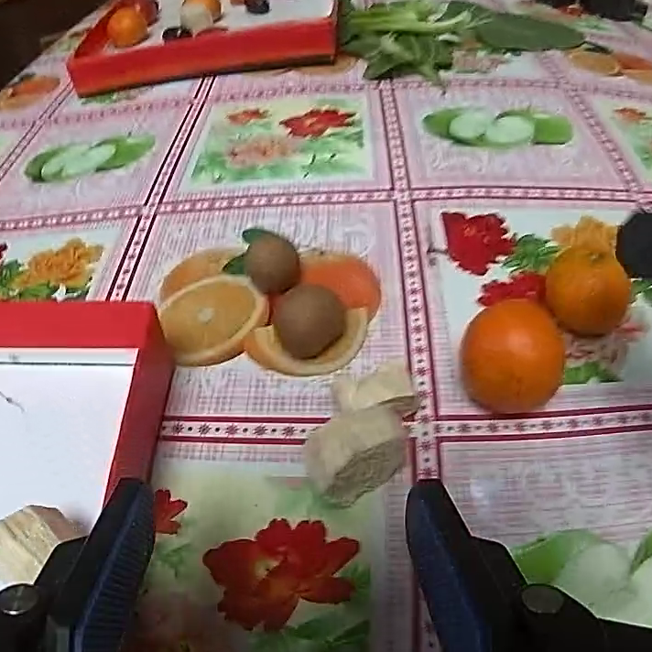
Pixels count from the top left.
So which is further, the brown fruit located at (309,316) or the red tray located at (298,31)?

I'd go with the red tray.

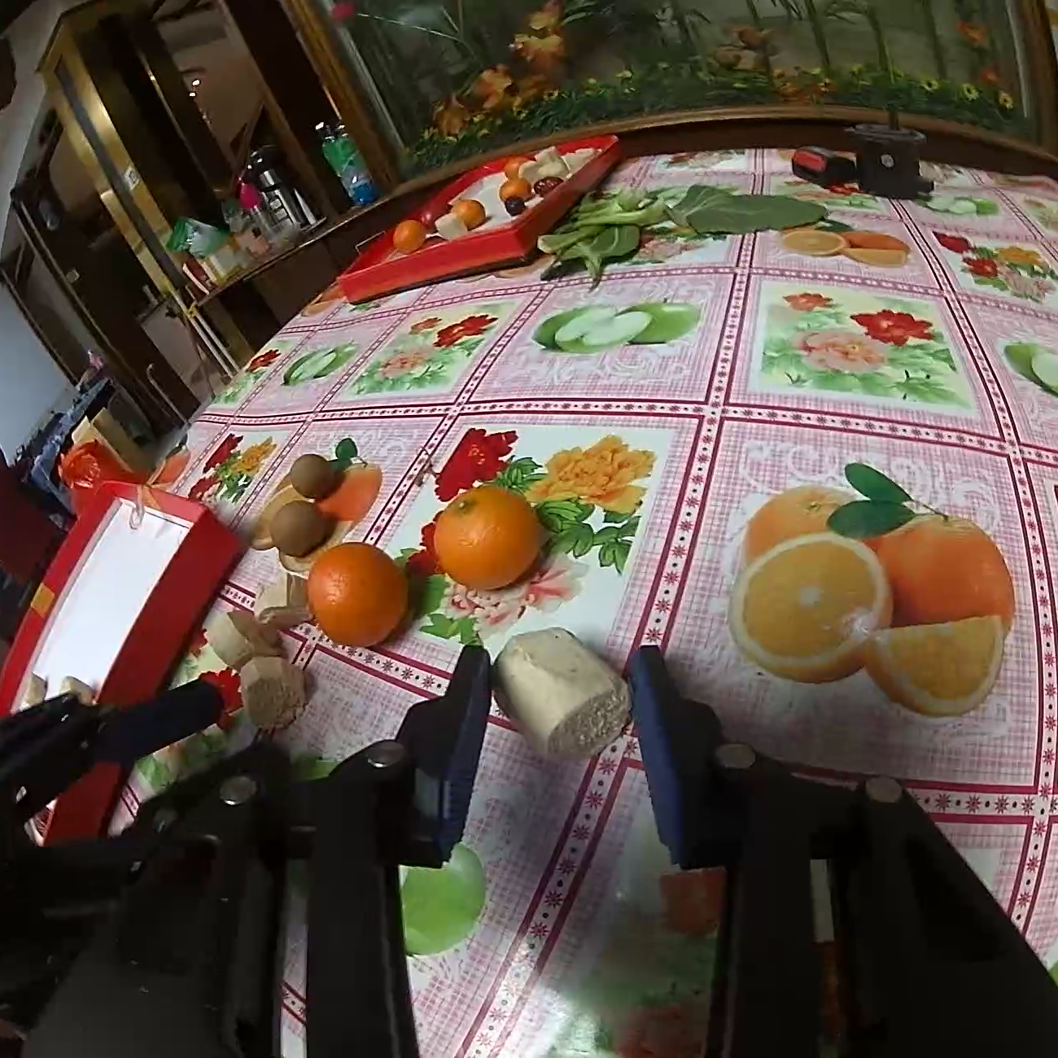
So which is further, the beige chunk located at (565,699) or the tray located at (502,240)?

I'd go with the tray.

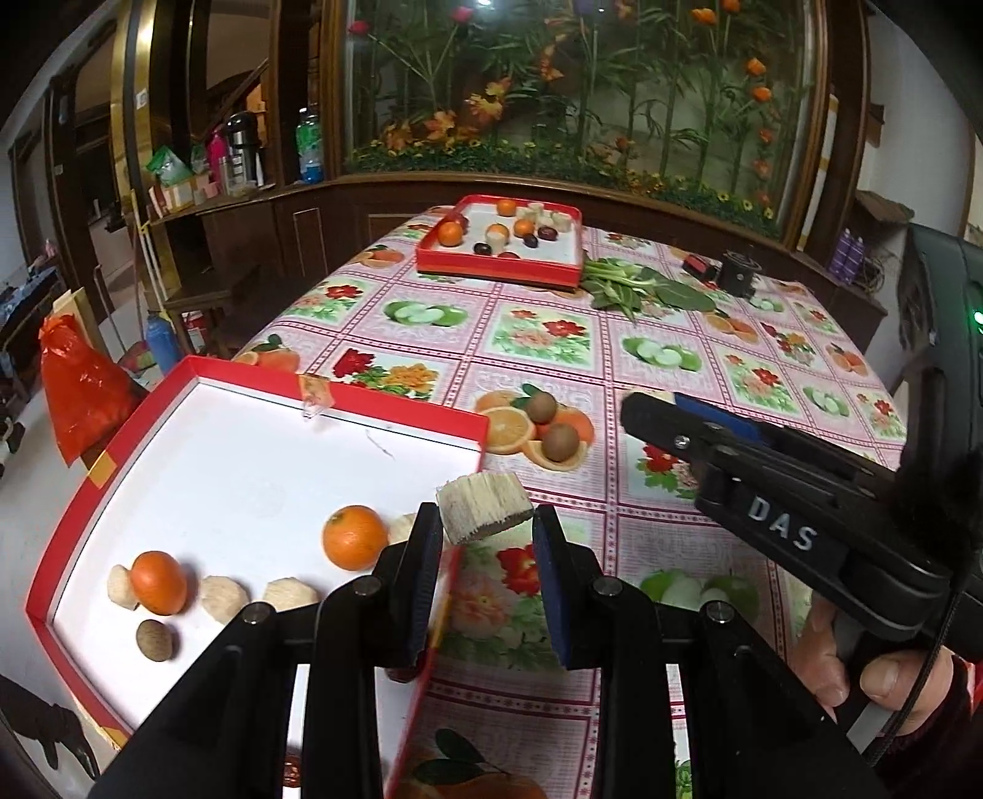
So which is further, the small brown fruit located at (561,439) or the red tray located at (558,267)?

I'd go with the red tray.

